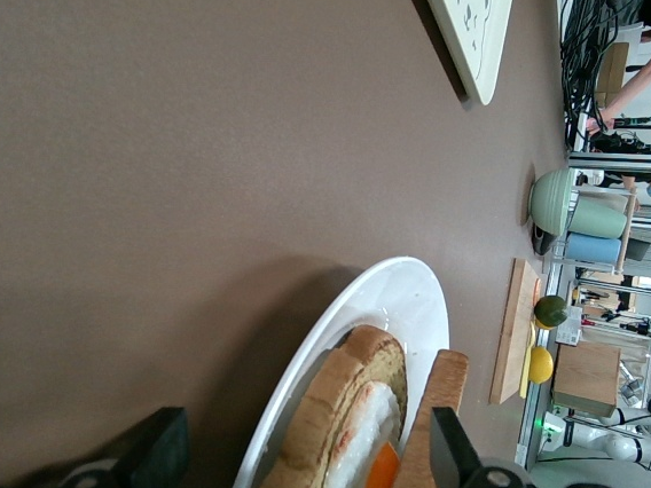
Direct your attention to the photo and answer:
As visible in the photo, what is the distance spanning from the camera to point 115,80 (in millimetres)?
114

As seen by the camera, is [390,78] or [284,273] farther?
[390,78]

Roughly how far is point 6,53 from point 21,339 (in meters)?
0.062

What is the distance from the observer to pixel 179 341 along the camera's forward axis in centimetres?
14.3

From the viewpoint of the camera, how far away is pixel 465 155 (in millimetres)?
394

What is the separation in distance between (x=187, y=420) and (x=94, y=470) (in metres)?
0.040

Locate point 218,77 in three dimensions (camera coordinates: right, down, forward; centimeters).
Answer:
(-3.4, -5.3, 14.3)

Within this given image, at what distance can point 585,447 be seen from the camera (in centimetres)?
226.8

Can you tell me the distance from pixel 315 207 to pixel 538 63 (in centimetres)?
60.9

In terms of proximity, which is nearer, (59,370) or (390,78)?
(59,370)

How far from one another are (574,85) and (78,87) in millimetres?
1257

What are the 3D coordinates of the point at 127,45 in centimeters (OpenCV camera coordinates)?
(-5.1, -5.1, 11.6)

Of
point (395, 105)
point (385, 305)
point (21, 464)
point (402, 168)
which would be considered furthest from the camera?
point (402, 168)

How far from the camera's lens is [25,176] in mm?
100

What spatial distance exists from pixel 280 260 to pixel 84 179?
3.39 inches

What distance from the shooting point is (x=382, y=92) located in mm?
240

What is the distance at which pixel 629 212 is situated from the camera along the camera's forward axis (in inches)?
39.26

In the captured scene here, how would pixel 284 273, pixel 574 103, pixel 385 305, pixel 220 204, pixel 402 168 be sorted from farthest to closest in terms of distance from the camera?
pixel 574 103, pixel 402 168, pixel 385 305, pixel 284 273, pixel 220 204

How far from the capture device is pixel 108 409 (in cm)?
12.4

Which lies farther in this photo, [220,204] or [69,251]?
[220,204]

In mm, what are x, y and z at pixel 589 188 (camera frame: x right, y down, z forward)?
(635, -134, 1045)

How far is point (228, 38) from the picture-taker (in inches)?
5.66

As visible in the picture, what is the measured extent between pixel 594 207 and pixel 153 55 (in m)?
1.106
